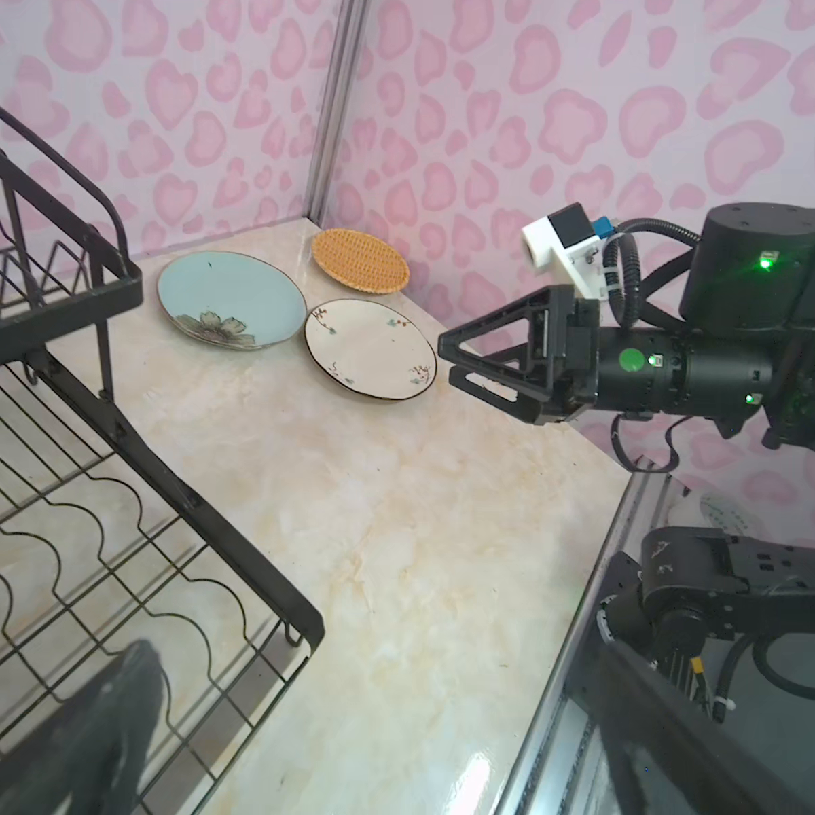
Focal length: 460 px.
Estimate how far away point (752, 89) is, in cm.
50.3
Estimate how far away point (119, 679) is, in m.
0.081
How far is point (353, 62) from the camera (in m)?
0.755
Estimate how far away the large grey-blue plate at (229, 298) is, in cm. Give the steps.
Real span ≈ 20.3 cm
Opposite edges: (158, 282), (305, 318)
Span in the image = √((305 - 158)² + (318 - 282)²) = 151 px
Distance from the camera = focal length · real span / span in the image = 460 · 20.3 / 151 = 61.8 cm
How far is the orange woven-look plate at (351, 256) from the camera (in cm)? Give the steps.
Real span ≈ 17.7 cm
Opposite edges: (314, 238), (406, 284)
Span in the image = √((406 - 314)² + (284 - 238)²) = 103 px
Distance from the camera = focal length · real span / span in the image = 460 · 17.7 / 103 = 79.0 cm
